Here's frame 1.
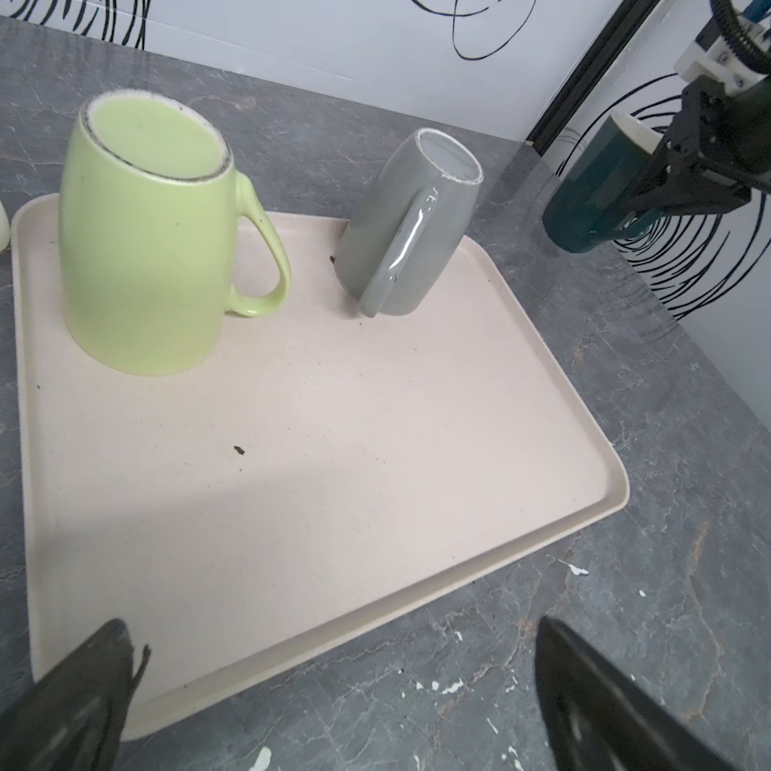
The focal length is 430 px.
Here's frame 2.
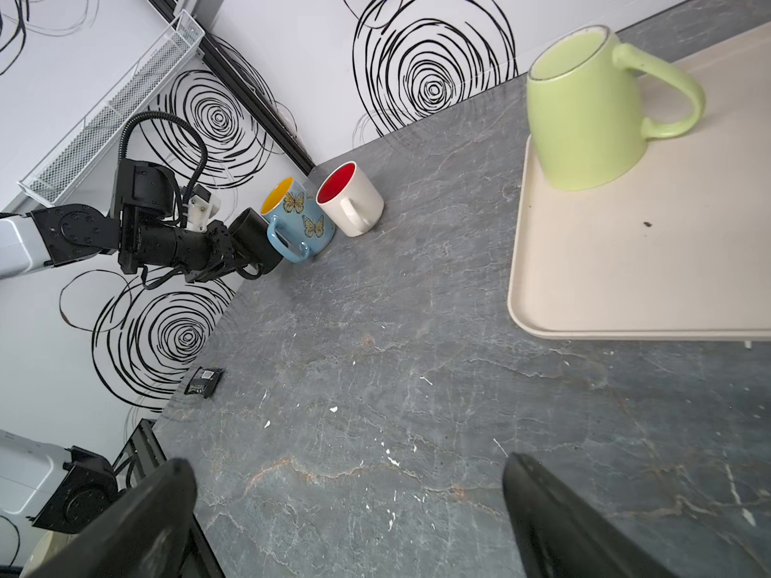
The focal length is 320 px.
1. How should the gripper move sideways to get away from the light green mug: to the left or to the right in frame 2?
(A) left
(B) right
A
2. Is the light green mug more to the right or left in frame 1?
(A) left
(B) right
A
